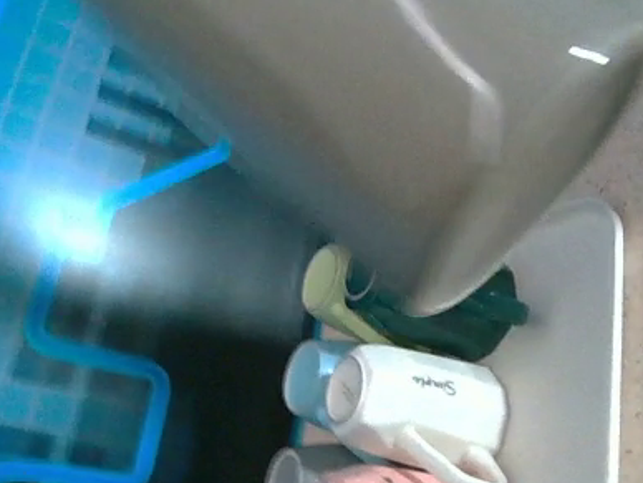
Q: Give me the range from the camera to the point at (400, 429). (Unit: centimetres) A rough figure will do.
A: roughly 40 centimetres
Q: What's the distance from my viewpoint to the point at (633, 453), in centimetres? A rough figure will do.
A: roughly 35 centimetres
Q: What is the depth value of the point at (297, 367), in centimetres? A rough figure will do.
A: roughly 51 centimetres
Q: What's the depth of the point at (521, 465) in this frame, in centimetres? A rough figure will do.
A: roughly 41 centimetres
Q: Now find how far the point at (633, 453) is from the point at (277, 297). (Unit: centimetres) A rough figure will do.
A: roughly 48 centimetres
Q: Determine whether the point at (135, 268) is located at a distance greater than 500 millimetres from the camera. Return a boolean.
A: true
